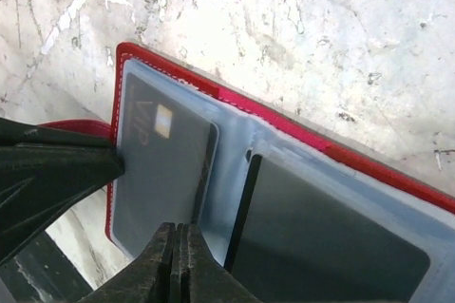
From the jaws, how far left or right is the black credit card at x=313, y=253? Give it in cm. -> right 4.1
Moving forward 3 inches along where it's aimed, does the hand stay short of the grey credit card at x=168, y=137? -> No.
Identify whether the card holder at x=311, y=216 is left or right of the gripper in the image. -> right
